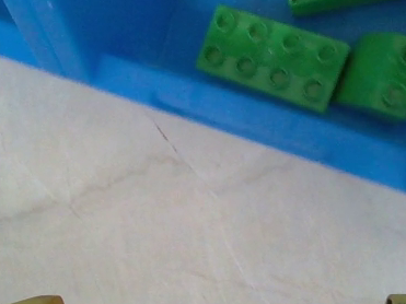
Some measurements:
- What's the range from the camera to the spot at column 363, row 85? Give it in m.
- 0.178 m or so.
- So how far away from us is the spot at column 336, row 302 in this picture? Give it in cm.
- Maybe 20.4 cm.
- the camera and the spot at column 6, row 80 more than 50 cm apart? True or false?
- false
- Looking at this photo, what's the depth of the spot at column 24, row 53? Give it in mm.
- 189 mm, roughly.
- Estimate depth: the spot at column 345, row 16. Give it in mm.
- Estimated at 201 mm.
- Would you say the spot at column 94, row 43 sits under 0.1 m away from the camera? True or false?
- false
